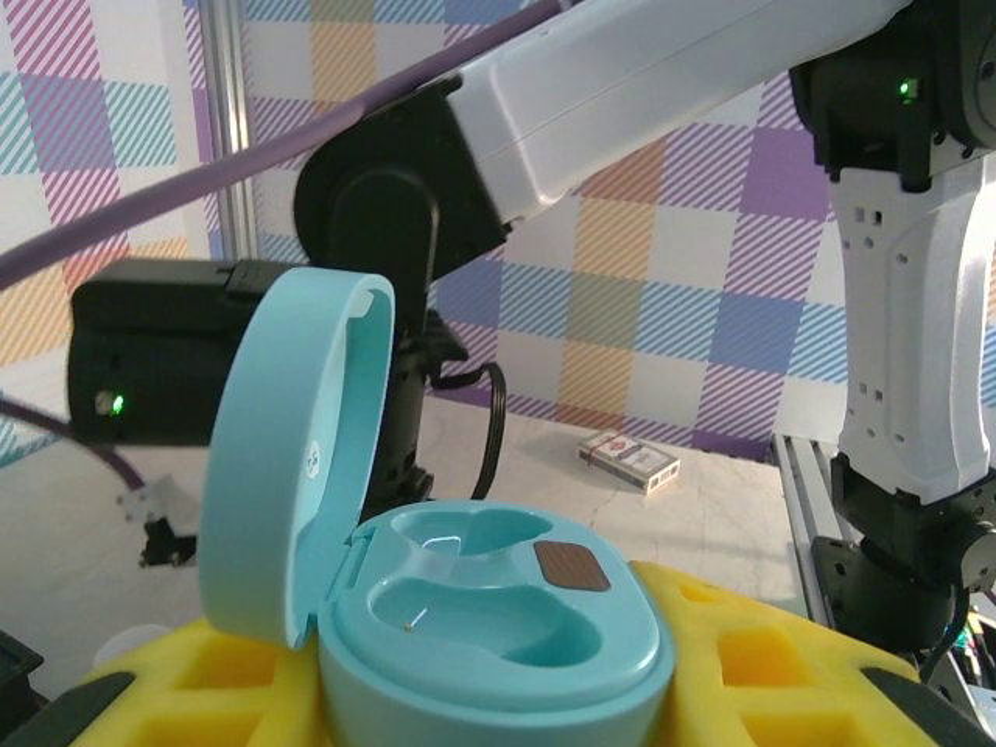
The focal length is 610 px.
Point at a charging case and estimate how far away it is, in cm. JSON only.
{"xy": [498, 615], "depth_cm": 7.2}
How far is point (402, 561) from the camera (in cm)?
7.8
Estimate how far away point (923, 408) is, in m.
0.332
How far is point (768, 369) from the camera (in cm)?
71.0
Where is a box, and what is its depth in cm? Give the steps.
Position in the image: (631, 461)
Opposite edges: (587, 439), (669, 480)
Apparent span = √((669 − 587)² + (480 − 439)²) = 92 px
Actual span ≈ 9.3 cm
Depth = focal length × actual span / apparent span = 610 × 9.3 / 92 = 61.7 cm
